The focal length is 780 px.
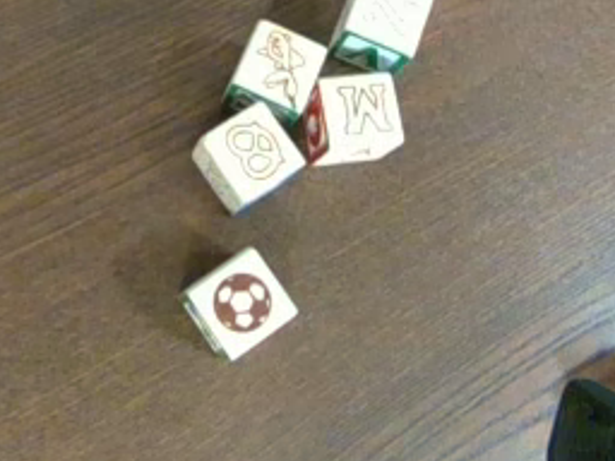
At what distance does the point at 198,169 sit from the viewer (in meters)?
0.324

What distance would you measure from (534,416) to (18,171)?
233mm

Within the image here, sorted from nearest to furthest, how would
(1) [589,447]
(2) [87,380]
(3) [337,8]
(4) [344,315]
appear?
1. (1) [589,447]
2. (2) [87,380]
3. (4) [344,315]
4. (3) [337,8]

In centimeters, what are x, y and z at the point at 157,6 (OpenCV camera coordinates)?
(-6.6, -9.9, 33.1)

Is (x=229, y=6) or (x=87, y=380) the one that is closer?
(x=87, y=380)

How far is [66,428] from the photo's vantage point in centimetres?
29.6

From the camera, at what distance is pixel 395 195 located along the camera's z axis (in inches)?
13.56

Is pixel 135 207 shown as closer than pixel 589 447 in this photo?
No

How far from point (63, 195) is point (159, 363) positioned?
0.078 m

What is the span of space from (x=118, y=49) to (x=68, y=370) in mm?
136

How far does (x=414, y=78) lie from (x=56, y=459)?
0.721 feet

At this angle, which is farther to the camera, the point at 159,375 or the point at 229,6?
the point at 229,6

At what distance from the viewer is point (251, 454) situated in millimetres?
312

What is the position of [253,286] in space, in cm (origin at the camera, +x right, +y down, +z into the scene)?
(-2.1, 2.0, 29.1)

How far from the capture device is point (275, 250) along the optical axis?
328 millimetres

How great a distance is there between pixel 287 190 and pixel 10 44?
133mm

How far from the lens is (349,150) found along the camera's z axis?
0.309 meters

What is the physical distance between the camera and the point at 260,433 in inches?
12.38

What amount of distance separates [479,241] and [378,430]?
3.57 inches

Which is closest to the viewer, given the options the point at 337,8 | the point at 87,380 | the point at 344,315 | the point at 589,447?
the point at 589,447

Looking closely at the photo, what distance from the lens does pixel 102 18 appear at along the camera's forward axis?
32.4cm

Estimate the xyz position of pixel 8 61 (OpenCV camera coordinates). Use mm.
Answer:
(-126, -71, 311)

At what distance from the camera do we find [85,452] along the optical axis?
0.296 m
